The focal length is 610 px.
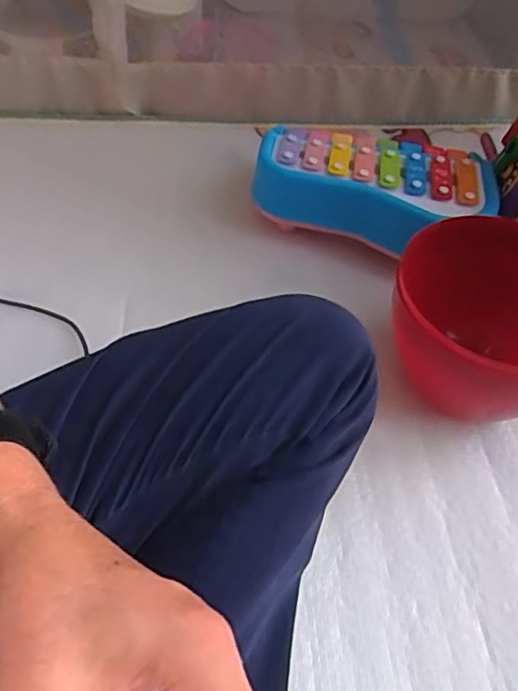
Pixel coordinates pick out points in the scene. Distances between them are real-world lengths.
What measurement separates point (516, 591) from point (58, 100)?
0.84 metres

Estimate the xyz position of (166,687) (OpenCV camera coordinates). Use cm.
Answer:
(-3.0, 11.2, 20.7)

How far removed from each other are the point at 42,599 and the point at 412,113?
93.1cm

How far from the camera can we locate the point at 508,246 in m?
0.61

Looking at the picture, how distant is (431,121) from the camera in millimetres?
965

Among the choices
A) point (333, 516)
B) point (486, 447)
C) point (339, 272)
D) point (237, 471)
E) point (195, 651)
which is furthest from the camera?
point (339, 272)

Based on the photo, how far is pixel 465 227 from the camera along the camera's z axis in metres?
0.63

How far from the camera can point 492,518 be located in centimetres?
57.5

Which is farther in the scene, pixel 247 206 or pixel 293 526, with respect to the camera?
pixel 247 206

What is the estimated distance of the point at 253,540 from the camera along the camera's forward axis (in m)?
0.40

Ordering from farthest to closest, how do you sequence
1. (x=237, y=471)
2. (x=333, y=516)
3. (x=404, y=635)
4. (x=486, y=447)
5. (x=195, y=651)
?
(x=486, y=447)
(x=333, y=516)
(x=404, y=635)
(x=237, y=471)
(x=195, y=651)

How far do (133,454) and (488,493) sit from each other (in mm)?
370

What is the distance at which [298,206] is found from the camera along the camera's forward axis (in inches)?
30.33

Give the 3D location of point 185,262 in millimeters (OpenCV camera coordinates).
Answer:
(-109, -123, 895)

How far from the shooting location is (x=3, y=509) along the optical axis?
236mm

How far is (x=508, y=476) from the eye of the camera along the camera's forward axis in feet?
1.98

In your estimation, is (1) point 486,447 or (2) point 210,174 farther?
(2) point 210,174

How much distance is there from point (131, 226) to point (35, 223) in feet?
0.52

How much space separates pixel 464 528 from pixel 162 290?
54.1 cm

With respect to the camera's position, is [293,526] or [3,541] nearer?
[3,541]

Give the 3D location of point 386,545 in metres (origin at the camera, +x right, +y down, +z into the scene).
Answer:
(0.116, 0.181, 0.557)

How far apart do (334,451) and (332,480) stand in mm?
20

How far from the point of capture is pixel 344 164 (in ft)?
2.52
